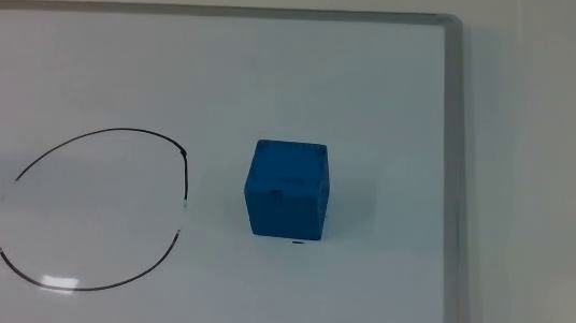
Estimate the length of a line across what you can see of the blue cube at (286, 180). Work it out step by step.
True span ≈ 6.7 cm
Endpoints: (282, 237), (290, 142)
Span in the image = sqrt((290 - 282)^2 + (237 - 142)^2) = 95 px
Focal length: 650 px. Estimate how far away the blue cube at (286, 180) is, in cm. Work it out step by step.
Depth = focal length * true span / span in the image = 650 * 6.7 / 95 = 45.8 cm
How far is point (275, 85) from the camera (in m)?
0.572
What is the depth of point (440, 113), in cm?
54.4
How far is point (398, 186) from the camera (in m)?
0.494
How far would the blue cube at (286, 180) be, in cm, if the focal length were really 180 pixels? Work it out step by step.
Depth = focal length * true span / span in the image = 180 * 6.7 / 95 = 12.7 cm
